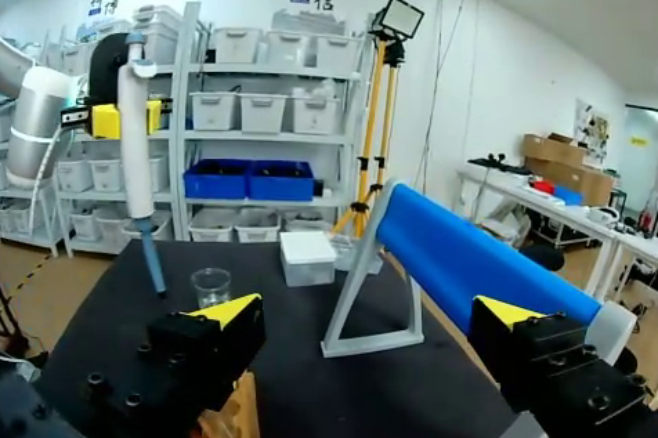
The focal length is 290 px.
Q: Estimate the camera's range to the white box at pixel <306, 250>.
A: 582 mm.
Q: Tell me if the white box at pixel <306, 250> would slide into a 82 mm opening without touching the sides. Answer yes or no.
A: No.
